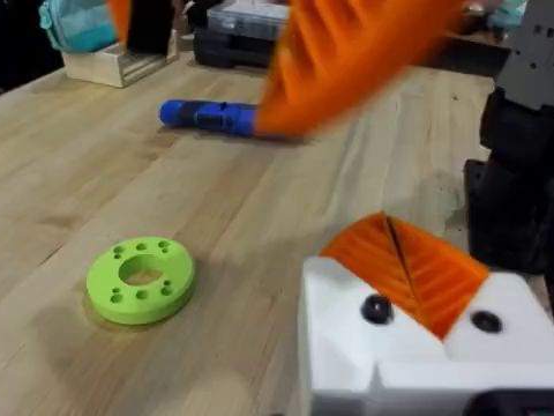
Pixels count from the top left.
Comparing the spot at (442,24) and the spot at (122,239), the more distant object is the spot at (122,239).
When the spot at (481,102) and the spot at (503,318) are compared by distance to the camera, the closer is the spot at (503,318).
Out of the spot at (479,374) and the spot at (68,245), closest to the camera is the spot at (479,374).
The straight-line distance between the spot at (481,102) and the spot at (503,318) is 73 centimeters.
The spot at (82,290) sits 36 centimeters from the camera.
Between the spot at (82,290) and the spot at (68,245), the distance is 6 centimeters.
